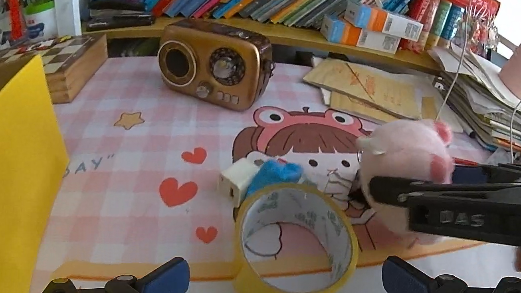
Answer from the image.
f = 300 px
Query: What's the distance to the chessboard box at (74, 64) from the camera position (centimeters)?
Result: 29.4
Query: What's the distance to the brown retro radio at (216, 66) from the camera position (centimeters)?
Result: 30.3
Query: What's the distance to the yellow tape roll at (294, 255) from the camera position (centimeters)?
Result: 22.9
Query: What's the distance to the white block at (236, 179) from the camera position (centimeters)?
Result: 23.6
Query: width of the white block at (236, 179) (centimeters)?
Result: 2.5
